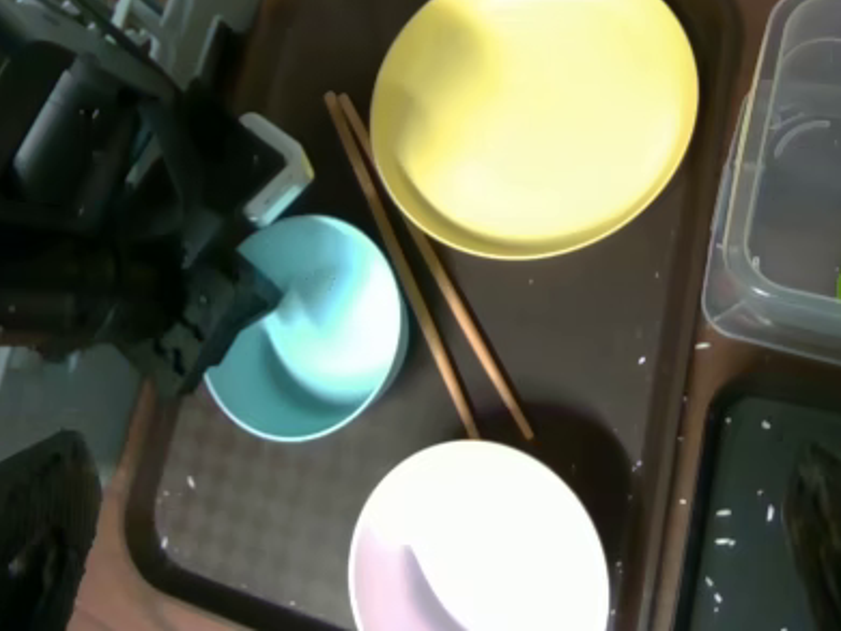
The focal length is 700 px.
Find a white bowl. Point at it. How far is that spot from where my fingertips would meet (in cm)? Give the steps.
Where the fingertips would meet: at (431, 496), depth ≈ 9.5 cm
White bowl: at (478, 556), depth ≈ 34.5 cm
Forward = object depth - fingertip depth = 34.5 - 9.5 = 25.0 cm
Right of the fingertips ≈ 2.3 cm
Down from the fingertips ≈ 12.2 cm
Distance = √(forward² + right² + down²) = √(25.0² + 2.3² + 12.2²) = 27.9 cm
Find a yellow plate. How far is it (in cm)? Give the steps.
Position in the image: (536, 82)
Opposite edges: (373, 107), (695, 107)
Apparent span = 695 - 373 = 322 px
Physical span ≈ 18.4 cm
Distance = focal length · physical span / apparent span = 700 · 18.4 / 322 = 40.0 cm
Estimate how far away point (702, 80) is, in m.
0.385
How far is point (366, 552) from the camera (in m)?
0.331
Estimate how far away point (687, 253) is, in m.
0.363
